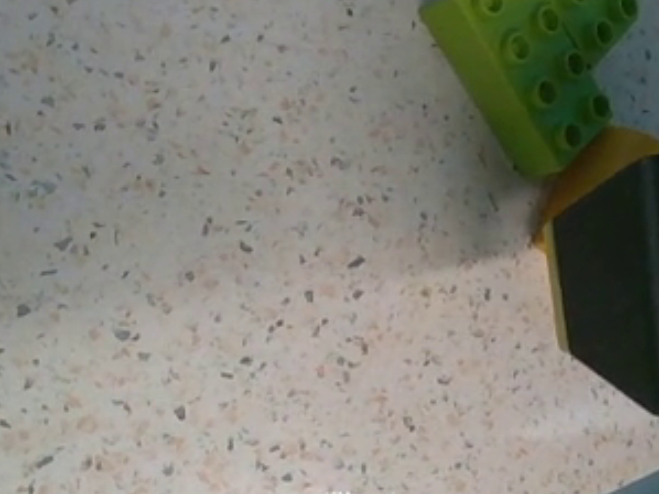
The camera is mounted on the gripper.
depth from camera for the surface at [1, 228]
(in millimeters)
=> approx. 206 millimeters
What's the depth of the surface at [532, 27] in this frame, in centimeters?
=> approx. 26.0 centimeters
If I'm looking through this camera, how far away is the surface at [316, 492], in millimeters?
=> approx. 238 millimeters
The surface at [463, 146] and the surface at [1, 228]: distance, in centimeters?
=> approx. 13.5 centimeters
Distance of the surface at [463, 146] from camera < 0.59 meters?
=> yep
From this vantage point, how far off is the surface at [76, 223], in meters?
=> approx. 0.214 meters
